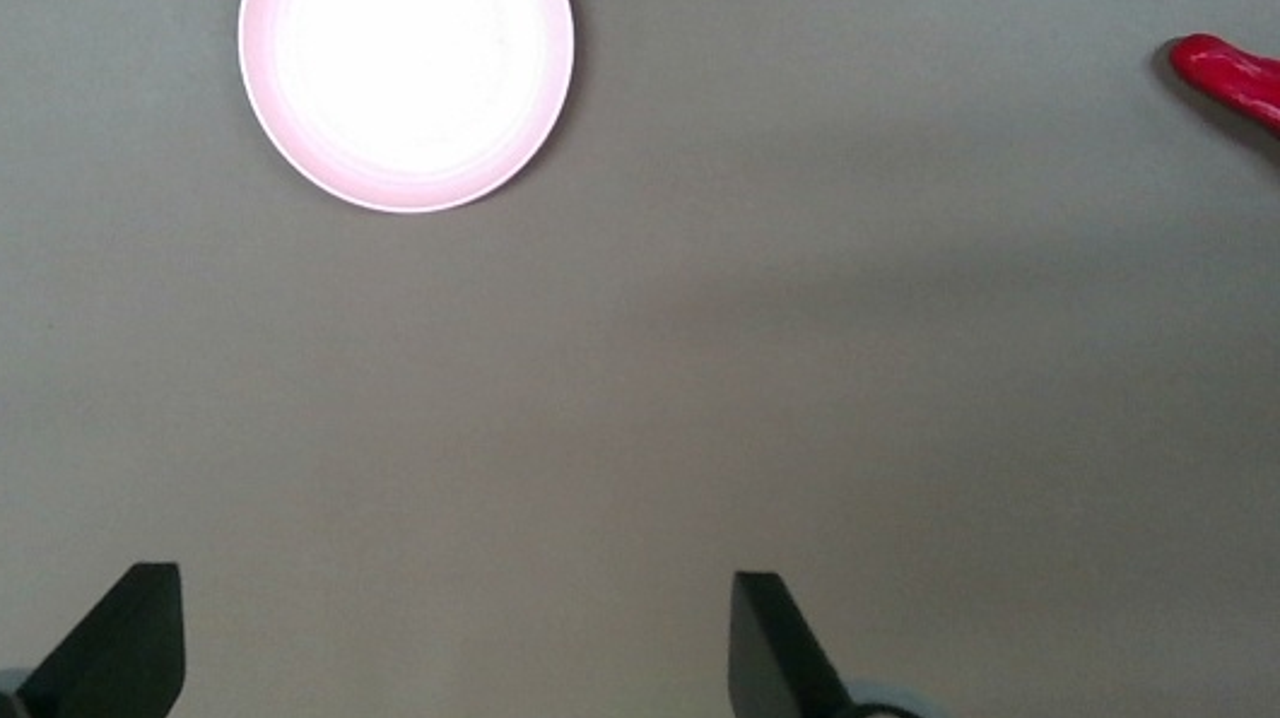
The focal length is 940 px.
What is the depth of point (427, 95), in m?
0.568
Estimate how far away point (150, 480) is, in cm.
63.9
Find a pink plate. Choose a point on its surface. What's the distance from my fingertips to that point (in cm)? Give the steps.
Where the fingertips would meet: pixel (457, 626), depth ≈ 16.4 cm
Pink plate: pixel (403, 39), depth ≈ 56.2 cm
Forward = object depth − fingertip depth = 56.2 − 16.4 = 39.8 cm
Right of the fingertips ≈ -5.7 cm
Down from the fingertips ≈ -20.3 cm
Straight-line distance = √(forward² + right² + down²) = √(39.8² + (-5.7)² + (-20.3)²) = 45.0 cm
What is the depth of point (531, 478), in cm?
62.5
